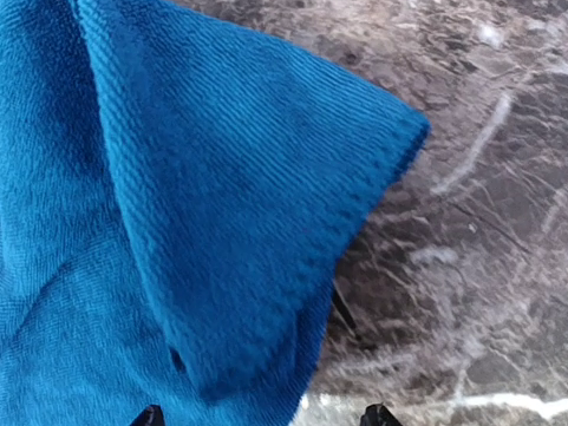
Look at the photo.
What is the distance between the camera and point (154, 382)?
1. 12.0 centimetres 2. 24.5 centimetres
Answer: 1
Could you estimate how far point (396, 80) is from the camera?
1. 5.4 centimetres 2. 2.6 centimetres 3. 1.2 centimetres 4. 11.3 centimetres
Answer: 4
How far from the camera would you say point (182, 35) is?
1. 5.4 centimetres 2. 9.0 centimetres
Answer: 2
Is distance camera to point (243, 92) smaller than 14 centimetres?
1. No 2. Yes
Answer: 2
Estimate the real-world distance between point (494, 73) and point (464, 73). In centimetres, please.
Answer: 1.1 centimetres
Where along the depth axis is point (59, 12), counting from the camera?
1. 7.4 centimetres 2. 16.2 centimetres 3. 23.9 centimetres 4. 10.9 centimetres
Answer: 1
